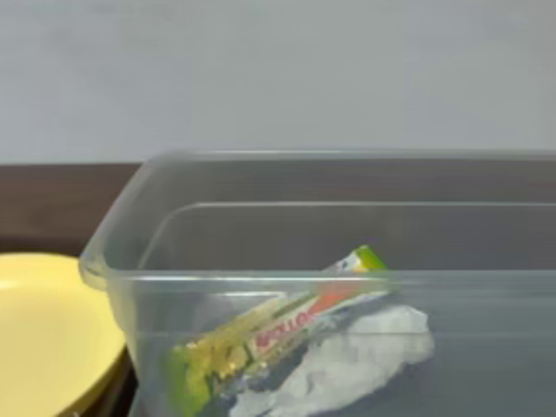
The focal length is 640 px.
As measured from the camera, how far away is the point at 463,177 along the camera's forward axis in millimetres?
364

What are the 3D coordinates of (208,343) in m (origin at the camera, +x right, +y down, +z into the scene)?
(-0.029, 0.060, 0.289)

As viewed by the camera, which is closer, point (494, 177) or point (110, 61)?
point (494, 177)

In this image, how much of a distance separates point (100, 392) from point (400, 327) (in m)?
0.164

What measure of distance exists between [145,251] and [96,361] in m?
0.083

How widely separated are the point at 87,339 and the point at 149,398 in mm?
91

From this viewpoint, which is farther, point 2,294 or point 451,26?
point 451,26

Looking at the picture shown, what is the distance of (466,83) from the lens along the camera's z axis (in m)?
0.575

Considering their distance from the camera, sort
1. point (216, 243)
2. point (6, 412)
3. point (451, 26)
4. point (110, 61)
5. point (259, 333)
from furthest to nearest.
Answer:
point (110, 61)
point (451, 26)
point (216, 243)
point (6, 412)
point (259, 333)

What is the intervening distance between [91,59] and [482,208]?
38.6 centimetres

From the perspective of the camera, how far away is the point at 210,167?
0.373 metres

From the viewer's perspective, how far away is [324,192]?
37.6 cm

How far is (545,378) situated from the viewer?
11.17 inches

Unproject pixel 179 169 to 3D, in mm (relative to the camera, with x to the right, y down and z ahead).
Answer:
(-51, -21, 363)

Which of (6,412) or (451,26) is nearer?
(6,412)

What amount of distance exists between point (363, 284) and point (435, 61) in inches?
14.56

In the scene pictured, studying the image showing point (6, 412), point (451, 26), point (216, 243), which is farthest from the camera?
point (451, 26)

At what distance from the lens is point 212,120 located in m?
0.615

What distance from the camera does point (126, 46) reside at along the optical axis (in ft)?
1.938

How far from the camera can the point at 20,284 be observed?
442 millimetres

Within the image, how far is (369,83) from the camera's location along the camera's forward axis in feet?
1.918

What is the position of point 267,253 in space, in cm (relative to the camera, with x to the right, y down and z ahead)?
(-0.5, 2.7, 39.0)

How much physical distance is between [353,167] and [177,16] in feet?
0.913
